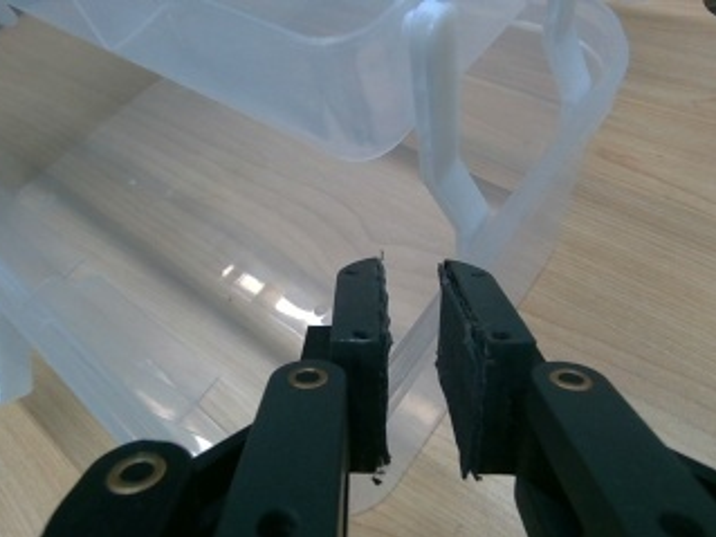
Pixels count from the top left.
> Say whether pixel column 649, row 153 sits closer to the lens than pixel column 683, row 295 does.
Nope
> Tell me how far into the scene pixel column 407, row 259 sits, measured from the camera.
242 mm
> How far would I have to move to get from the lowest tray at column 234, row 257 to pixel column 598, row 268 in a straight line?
181 mm
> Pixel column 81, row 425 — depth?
227 mm
